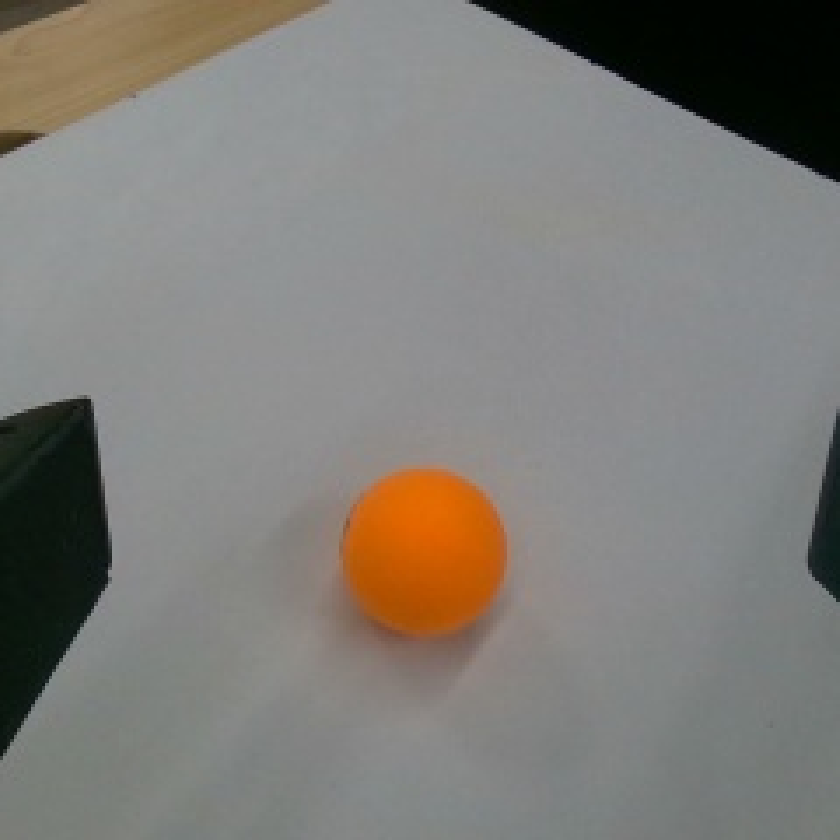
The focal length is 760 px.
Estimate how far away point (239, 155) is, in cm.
30.0
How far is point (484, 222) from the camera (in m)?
0.298
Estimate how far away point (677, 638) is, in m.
0.205
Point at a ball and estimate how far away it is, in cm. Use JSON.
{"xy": [425, 547], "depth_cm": 17.2}
